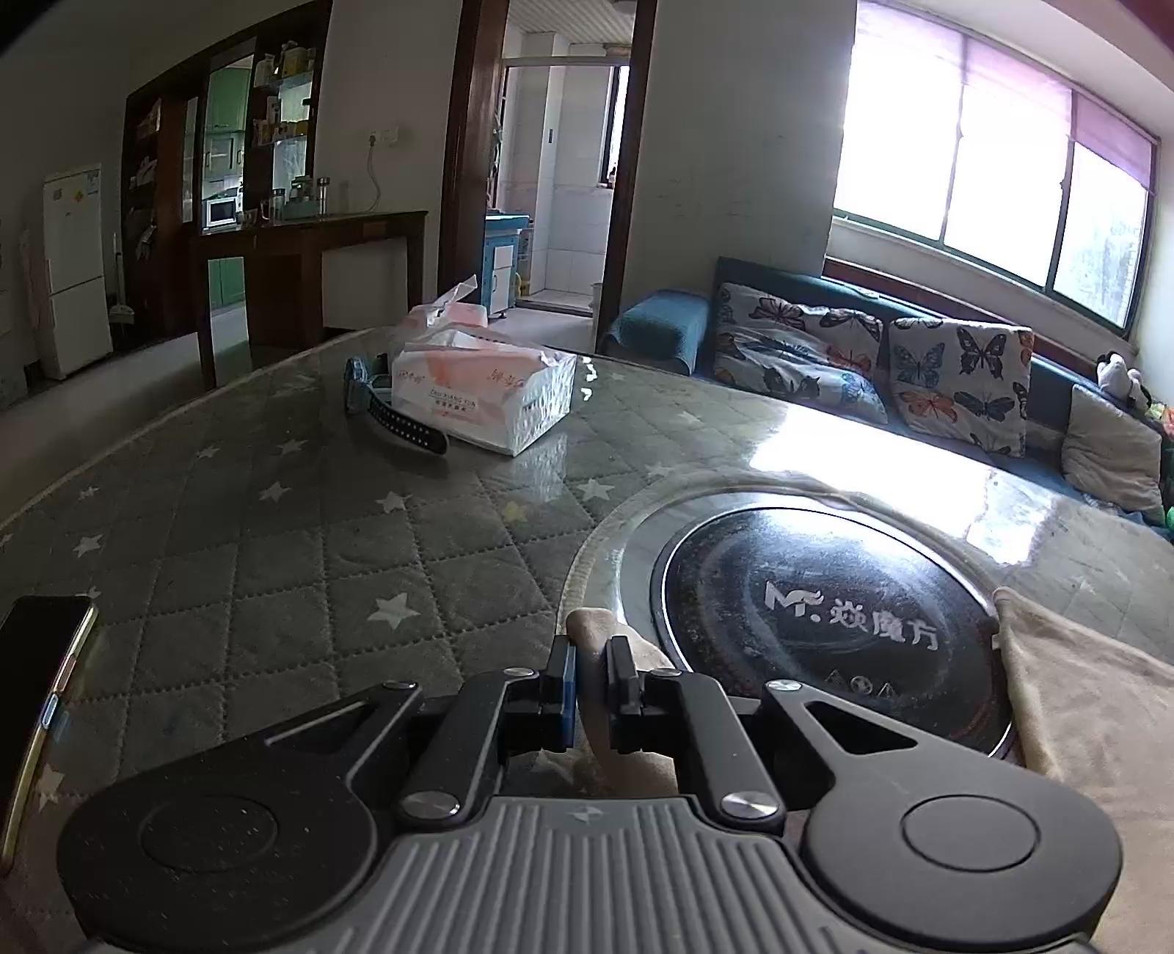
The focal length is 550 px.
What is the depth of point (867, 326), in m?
1.663
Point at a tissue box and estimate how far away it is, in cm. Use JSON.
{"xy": [491, 392], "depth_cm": 37.7}
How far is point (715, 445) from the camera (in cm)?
44.7
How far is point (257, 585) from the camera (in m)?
0.246
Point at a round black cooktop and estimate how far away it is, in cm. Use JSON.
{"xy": [821, 597], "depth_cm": 29.6}
